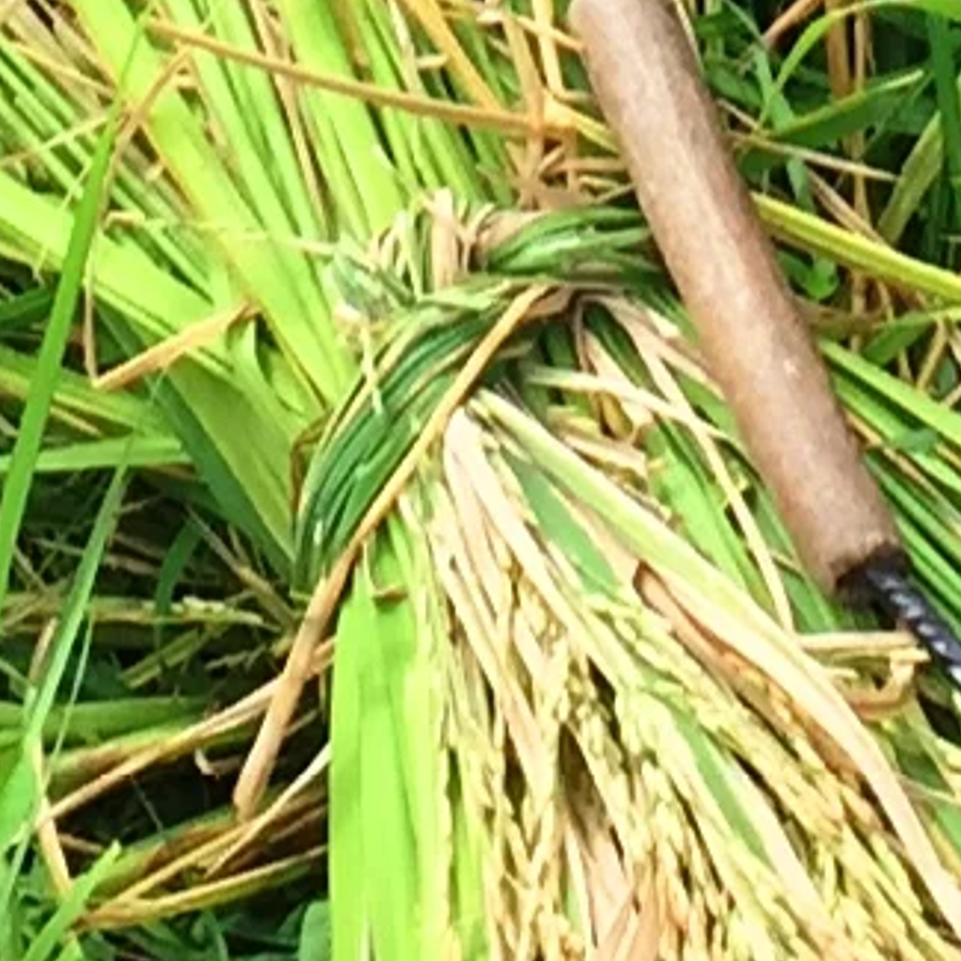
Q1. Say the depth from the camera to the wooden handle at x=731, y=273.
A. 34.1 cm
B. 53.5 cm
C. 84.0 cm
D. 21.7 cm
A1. C

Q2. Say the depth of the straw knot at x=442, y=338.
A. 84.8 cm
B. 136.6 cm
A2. A

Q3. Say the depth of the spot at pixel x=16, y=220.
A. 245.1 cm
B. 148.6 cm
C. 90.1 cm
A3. C

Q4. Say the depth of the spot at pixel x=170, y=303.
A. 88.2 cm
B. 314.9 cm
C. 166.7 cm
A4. A

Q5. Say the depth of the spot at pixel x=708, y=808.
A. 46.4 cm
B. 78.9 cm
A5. B

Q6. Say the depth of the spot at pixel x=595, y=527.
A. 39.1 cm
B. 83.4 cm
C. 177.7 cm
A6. B

